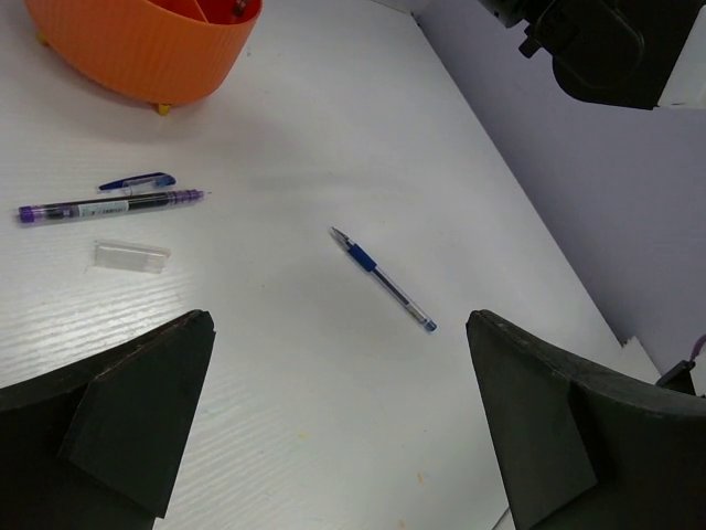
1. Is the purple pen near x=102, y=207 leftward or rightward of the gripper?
left
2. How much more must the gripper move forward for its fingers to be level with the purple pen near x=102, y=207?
approximately 124 mm
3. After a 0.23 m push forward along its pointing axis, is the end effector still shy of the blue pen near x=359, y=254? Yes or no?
no
